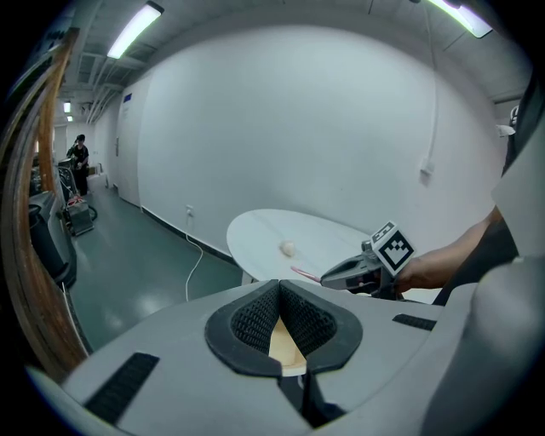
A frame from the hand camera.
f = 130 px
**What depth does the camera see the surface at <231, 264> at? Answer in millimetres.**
1197 millimetres

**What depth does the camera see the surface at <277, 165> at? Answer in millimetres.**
802 millimetres

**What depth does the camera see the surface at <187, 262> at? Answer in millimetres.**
1052 millimetres

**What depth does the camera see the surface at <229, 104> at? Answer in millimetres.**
729 millimetres

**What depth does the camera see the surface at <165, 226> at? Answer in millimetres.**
1350 millimetres

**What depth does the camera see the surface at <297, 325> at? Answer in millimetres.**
78 millimetres

